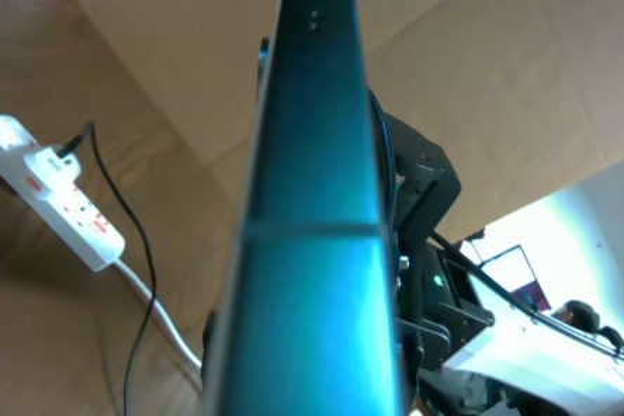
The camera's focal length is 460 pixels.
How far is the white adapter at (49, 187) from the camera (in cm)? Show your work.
Real size: about 7.2 cm
Endpoints: (31, 205), (78, 160)
Apparent size = sqrt((78 - 31)^2 + (205 - 160)^2) = 65 px
Distance from the camera = focal length * real size / apparent size = 460 * 7.2 / 65 = 51.0 cm
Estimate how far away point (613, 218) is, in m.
3.488
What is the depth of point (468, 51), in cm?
77.9
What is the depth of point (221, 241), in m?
0.856
